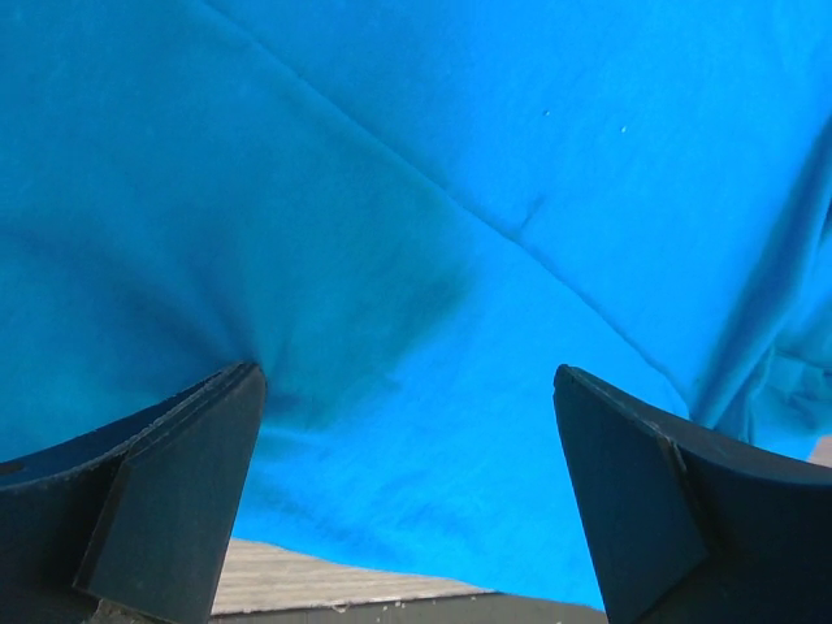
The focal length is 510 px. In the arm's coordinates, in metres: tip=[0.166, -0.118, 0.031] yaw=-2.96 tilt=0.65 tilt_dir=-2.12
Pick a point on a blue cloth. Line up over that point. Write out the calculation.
Blue cloth: pixel (414, 207)
Where the gripper would land: (379, 350)
Offset right in the image ~ 0.011 m
Offset up in the image ~ 0.046 m
Image right, in the arm's axes = (cos(yaw), sin(yaw)) = (cos(-2.96), sin(-2.96)) = (-0.984, -0.181)
Image up, in the arm's axes = (-sin(yaw), cos(yaw)) = (0.181, -0.984)
Move = offset right * image right + offset up * image up = 0.011 * (-0.984, -0.181) + 0.046 * (0.181, -0.984) = (-0.002, -0.047) m
Target = tip + move = (0.166, -0.118) + (-0.002, -0.047) = (0.164, -0.165) m
Distance to move = sqrt((-0.002)**2 + (-0.047)**2) = 0.047 m
Lined up to begin with (within 0.02 m)? 0.047 >= 0.02, so no
